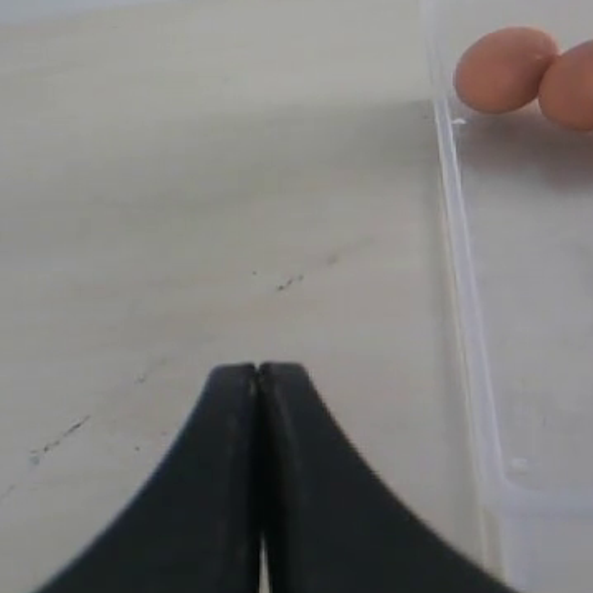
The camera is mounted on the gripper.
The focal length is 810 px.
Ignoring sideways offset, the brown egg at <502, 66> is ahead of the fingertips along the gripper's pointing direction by 311 mm.
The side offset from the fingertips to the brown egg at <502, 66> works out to 127 mm right.
